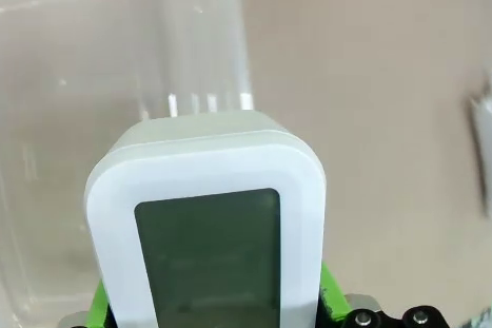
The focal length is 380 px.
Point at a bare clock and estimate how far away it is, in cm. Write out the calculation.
Position in the image: (210, 254)
Edges: (99, 261), (320, 253)
Size in the image = sqrt((320 - 99)^2 + (261 - 253)^2) = 221 px
Real size ≈ 6.6 cm
Distance from the camera = focal length * real size / size in the image = 380 * 6.6 / 221 = 11.3 cm
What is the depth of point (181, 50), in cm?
28.8
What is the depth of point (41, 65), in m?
0.268
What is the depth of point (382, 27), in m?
0.321
